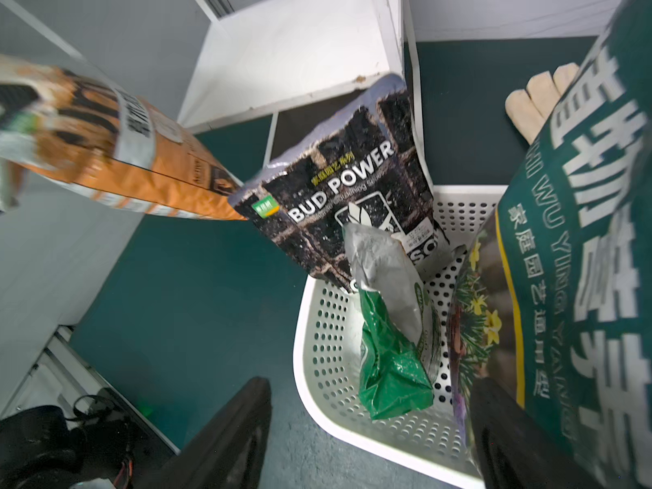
Q1. Give me the fingertip distance to the white perforated plastic basket at pixel column 325, row 338.
A1. Approximately 9.5in.

